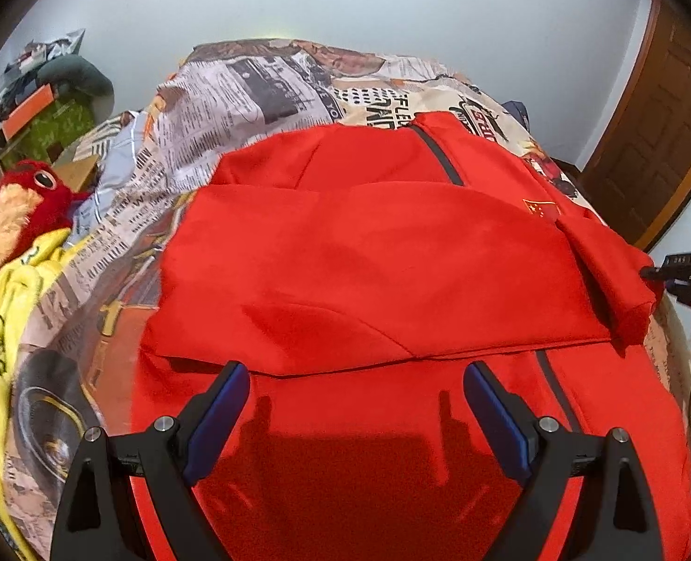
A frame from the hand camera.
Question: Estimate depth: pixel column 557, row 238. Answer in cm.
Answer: I'd say 20.4 cm.

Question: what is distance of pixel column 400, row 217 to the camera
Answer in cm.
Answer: Depth: 21.4 cm.

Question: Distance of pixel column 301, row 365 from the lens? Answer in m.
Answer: I'd say 0.152 m.

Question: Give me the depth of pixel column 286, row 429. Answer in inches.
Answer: About 5.3 in.

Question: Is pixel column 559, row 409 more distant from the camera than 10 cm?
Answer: Yes

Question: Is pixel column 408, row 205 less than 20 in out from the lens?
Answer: Yes

